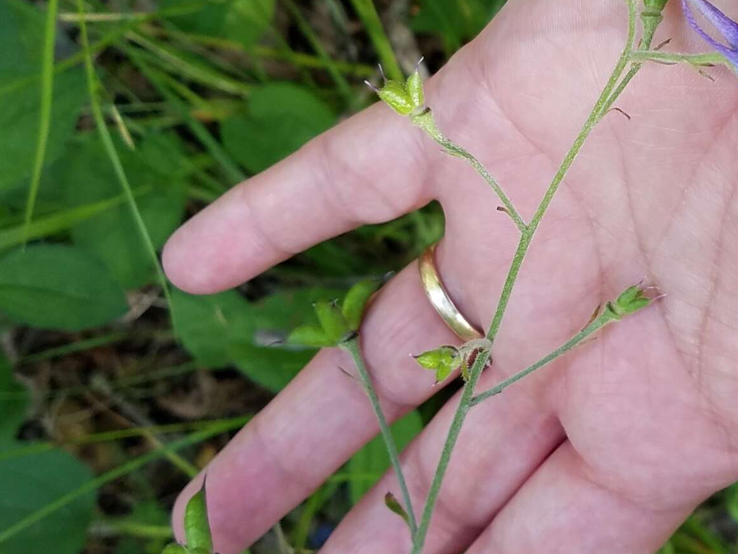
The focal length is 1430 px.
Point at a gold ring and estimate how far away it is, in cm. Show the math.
Location: (444, 299)
Edges: (420, 257), (469, 340)
Size in the image = sqrt((469 - 420)^2 + (340 - 257)^2) = 96 px
Actual size: about 2.2 cm
Distance from the camera = focal length * actual size / size in the image = 1430 * 2.2 / 96 = 32.8 cm
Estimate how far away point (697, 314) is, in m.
0.293
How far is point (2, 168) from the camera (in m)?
0.340
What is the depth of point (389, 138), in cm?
31.0
